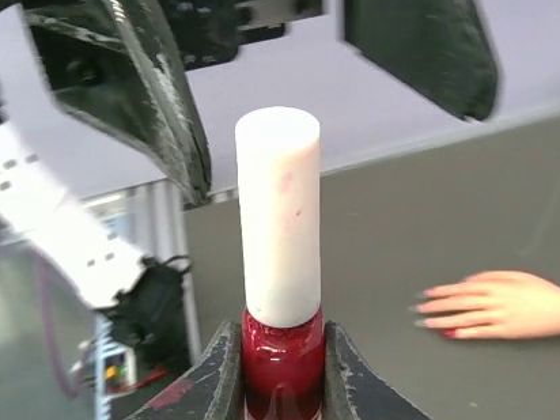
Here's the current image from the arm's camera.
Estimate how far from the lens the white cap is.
Maybe 9 cm.

